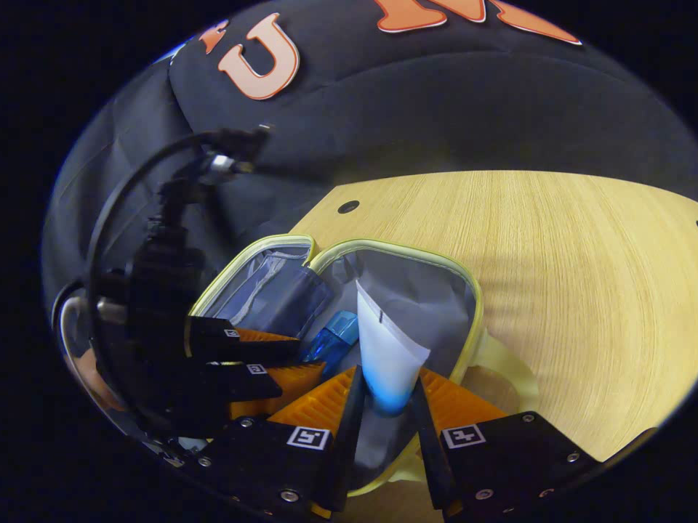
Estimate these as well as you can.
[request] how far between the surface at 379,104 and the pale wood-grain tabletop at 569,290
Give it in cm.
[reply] Approximately 44.5 centimetres.
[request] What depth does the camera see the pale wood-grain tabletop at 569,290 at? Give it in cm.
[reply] Approximately 16.8 centimetres.
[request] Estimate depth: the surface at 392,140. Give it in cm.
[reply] Approximately 40.2 centimetres.
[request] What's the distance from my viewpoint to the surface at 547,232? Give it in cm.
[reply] Approximately 23.2 centimetres.
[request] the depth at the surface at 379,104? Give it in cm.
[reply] Approximately 33.4 centimetres.
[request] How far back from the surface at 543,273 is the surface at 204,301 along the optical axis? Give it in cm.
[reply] Approximately 19.9 centimetres.
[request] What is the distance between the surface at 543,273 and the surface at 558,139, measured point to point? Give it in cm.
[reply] Approximately 28.7 centimetres.
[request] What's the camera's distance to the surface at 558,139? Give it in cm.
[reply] Approximately 21.7 centimetres.
